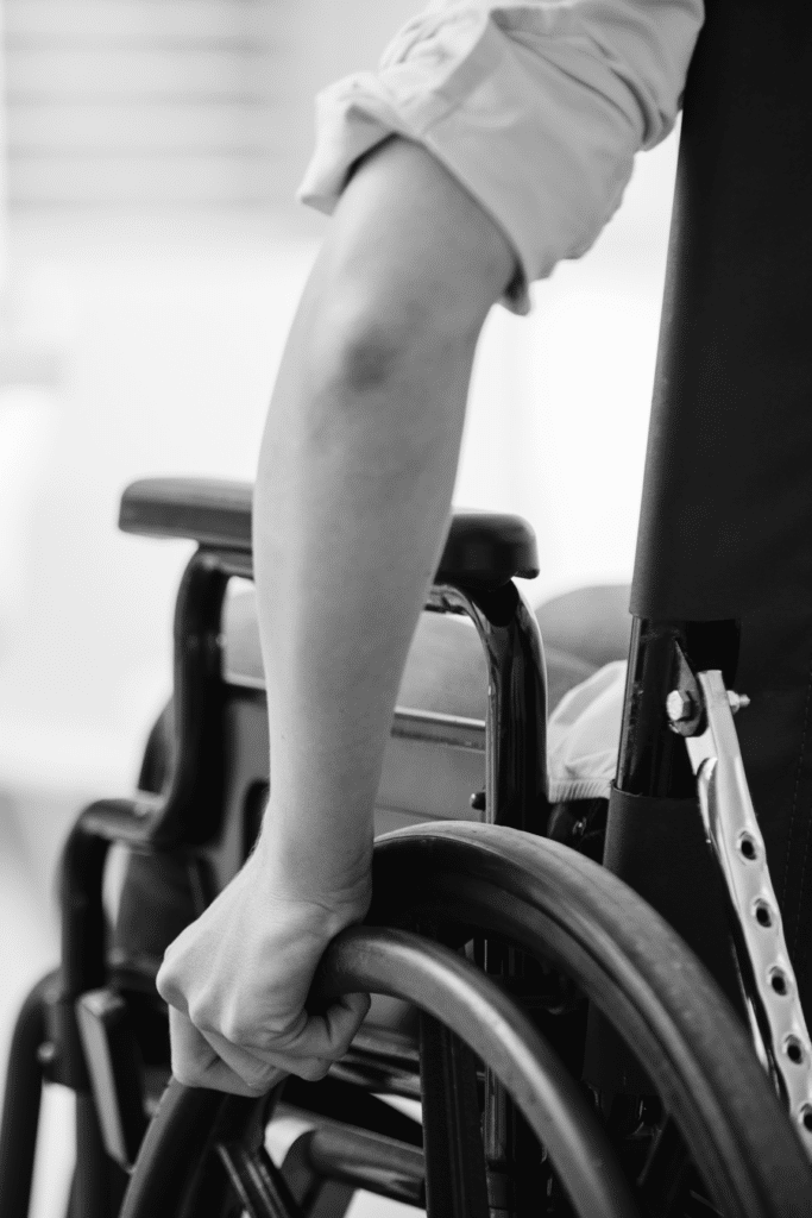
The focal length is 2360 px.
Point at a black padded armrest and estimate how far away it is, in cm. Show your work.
Position in the image: (232, 528)
Edge pixels: (121, 503), (535, 554)
Size in the image = √((535 - 121)² + (554 - 503)²) = 417 px
Physical size ≈ 22.0 cm
Distance from the camera = focal length × physical size / size in the image = 2360 × 22.0 / 417 = 124.5 cm
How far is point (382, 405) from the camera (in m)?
0.95
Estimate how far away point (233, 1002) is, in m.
1.04
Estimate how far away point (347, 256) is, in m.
0.95
